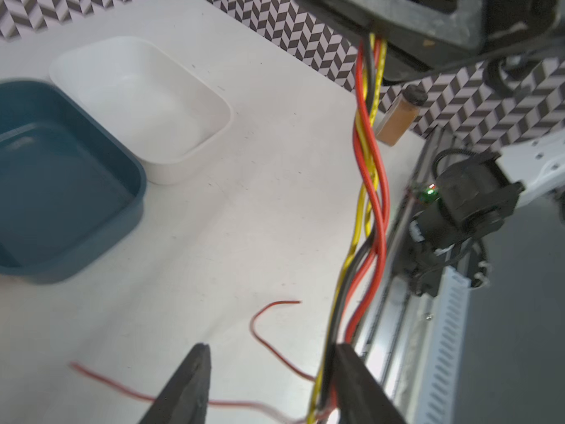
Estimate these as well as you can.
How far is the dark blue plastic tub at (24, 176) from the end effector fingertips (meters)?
Looks like 0.439 metres.
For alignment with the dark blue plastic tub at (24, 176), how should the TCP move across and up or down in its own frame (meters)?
It's 0.322 metres left and 0.058 metres down.
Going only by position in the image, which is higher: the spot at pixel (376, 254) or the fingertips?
The spot at pixel (376, 254) is higher in the image.
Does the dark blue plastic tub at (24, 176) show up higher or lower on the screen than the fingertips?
The dark blue plastic tub at (24, 176) is higher in the camera image.
